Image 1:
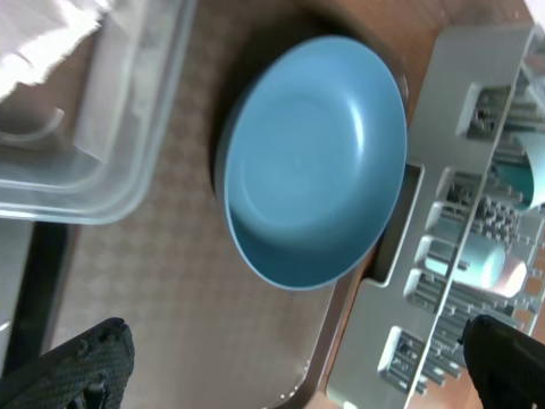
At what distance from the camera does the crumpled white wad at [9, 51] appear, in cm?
14.8 cm
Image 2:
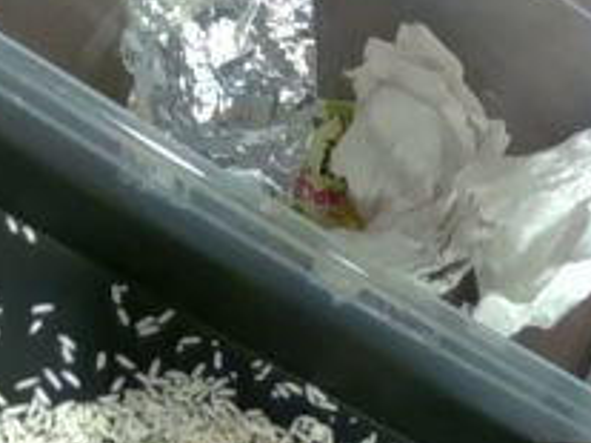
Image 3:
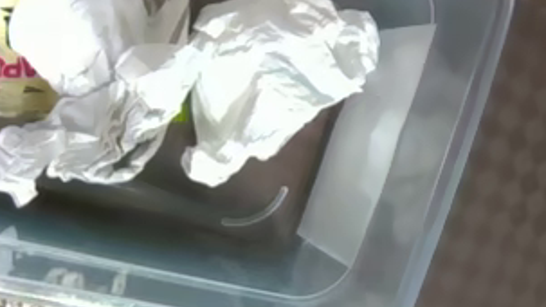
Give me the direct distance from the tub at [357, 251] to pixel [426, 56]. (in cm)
7.1 cm
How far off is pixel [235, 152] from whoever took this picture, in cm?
20.2 cm
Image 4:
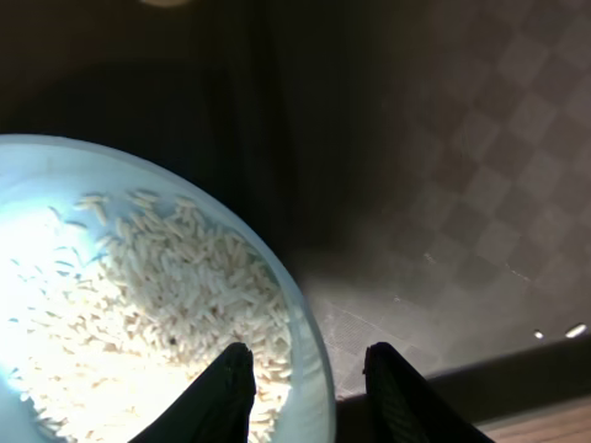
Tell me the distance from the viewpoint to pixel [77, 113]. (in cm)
12.0 cm
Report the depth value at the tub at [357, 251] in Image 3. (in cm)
20.0 cm
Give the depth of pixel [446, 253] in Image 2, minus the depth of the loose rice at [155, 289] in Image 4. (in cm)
16.3 cm
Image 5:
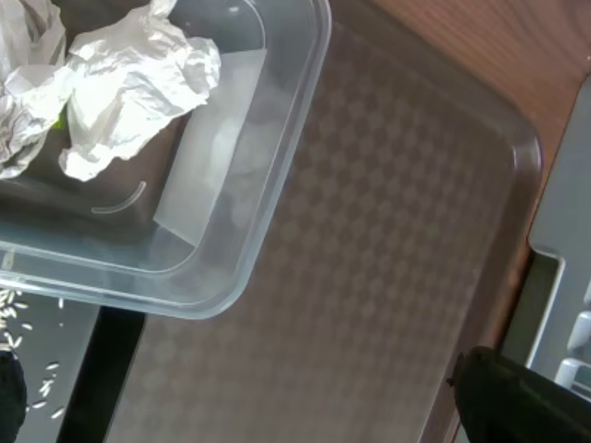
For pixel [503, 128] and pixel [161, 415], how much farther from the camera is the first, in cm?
12.3 cm
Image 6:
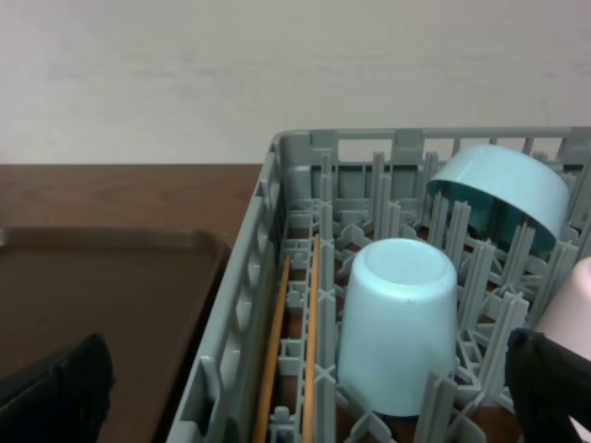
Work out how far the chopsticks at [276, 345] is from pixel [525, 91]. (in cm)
48.8 cm
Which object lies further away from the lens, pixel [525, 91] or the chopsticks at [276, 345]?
pixel [525, 91]
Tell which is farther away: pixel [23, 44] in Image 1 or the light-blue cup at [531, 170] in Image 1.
the light-blue cup at [531, 170] in Image 1
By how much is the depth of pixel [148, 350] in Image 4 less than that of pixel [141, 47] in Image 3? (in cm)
6.5 cm
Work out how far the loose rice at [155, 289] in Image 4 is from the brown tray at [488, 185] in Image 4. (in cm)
10.6 cm
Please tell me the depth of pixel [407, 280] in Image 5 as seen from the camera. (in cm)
37.3 cm
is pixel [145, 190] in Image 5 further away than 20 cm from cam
yes
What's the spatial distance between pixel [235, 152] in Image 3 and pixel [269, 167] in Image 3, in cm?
5.5 cm
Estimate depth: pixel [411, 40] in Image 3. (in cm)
20.9 cm
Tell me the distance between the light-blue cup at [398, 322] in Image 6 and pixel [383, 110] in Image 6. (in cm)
42.6 cm
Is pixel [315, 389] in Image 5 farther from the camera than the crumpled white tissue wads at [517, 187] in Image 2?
yes
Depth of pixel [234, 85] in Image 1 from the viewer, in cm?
27.8 cm
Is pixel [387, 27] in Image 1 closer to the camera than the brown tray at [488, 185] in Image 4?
no
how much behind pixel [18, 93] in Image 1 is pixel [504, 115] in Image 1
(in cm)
16.0 cm
